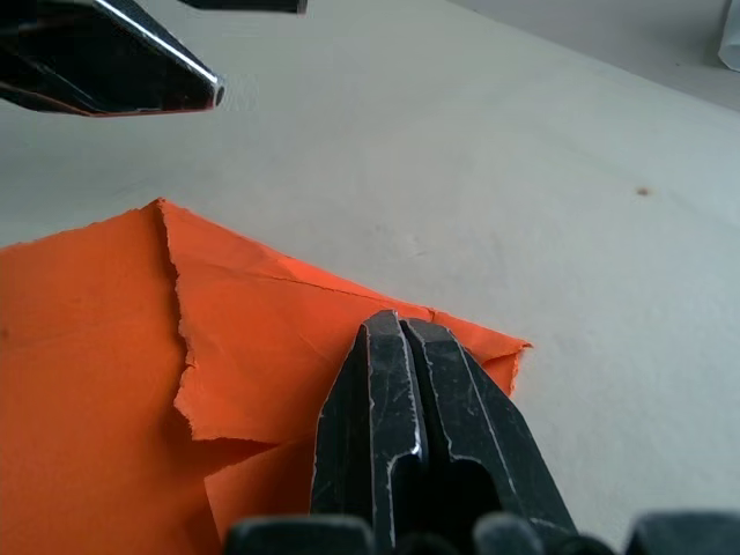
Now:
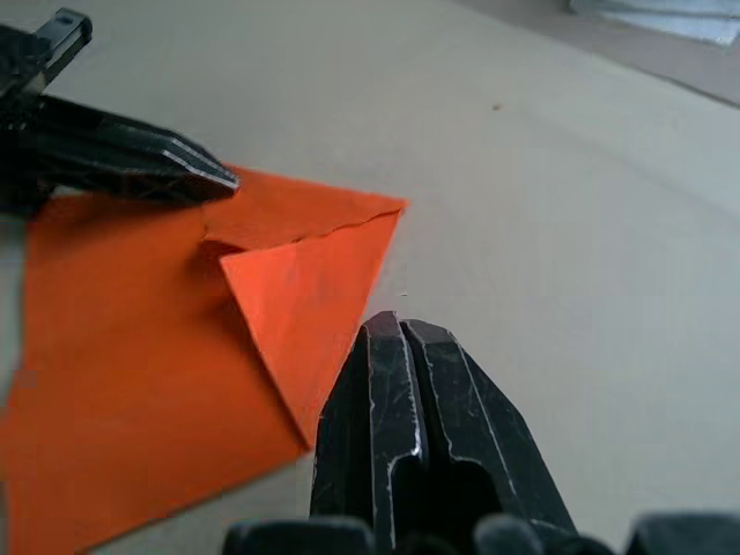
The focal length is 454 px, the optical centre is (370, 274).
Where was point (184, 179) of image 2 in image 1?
moved
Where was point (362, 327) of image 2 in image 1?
on the gripper
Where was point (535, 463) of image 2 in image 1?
on the gripper
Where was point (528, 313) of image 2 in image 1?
out of view
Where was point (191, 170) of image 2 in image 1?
moved
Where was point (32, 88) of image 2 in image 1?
out of view
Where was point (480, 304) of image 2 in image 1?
hidden
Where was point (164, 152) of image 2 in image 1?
moved
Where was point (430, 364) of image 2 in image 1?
on the gripper
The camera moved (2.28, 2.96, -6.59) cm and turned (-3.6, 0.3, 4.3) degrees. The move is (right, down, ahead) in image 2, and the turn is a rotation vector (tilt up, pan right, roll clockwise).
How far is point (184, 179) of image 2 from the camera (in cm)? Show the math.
In image 1: it moved, so can't triangulate
Depth ~ 17.3 cm
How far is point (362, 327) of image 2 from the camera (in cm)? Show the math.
In image 1: it moves with the camera, so can't triangulate
Depth ~ 8.3 cm
